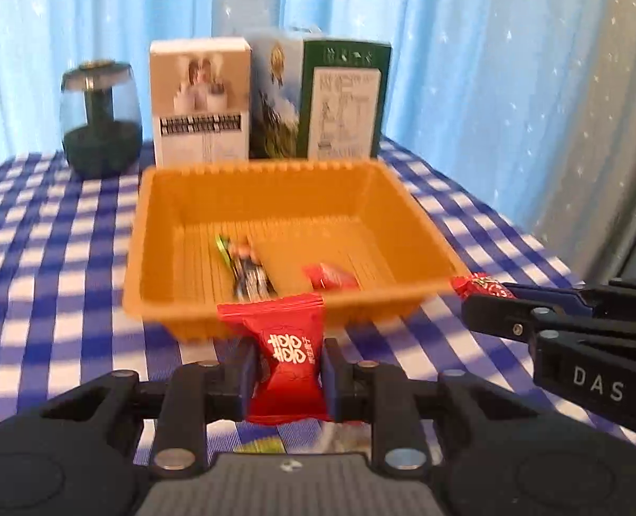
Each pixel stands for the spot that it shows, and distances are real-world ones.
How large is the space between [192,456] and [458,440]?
0.054 m

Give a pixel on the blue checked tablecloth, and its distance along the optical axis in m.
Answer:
[11,255], 0.347 m

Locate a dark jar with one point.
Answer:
(101, 120)

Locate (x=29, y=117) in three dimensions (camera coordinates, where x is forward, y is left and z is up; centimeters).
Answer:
(69.4, 66.2, 32.6)

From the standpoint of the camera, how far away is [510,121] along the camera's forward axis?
2.785 feet

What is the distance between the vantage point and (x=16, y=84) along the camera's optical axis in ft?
2.081

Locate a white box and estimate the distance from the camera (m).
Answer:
(199, 102), 0.477 m

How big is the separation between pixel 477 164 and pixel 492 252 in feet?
1.796

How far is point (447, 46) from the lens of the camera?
752mm

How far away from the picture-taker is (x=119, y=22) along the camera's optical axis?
60.8 centimetres

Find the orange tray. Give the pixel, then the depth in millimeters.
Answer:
(428,239), 363 millimeters

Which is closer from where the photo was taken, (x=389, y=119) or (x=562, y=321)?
(x=562, y=321)

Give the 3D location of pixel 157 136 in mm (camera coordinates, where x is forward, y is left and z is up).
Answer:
(485, 215, 164)

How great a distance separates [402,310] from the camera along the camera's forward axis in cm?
34.6

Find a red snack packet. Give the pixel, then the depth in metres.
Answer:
(286,366), 0.138 metres

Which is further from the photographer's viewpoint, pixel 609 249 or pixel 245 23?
pixel 609 249

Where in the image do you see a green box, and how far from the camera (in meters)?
(343, 99), 0.467 meters

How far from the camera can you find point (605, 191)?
988 millimetres

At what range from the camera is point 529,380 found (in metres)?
0.310

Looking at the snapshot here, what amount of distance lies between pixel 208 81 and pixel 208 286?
0.281m

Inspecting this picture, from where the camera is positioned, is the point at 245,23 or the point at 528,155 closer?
the point at 245,23

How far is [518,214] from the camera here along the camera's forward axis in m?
1.086

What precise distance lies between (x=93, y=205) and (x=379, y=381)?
480 mm
